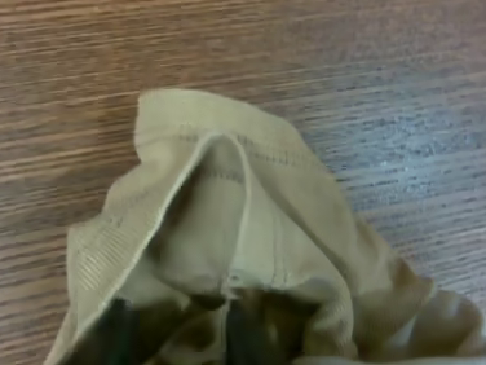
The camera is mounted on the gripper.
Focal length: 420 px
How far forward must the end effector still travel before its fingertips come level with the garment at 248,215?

10 millimeters

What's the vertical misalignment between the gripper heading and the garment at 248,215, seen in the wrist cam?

up 22 millimeters

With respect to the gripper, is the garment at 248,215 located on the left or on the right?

right

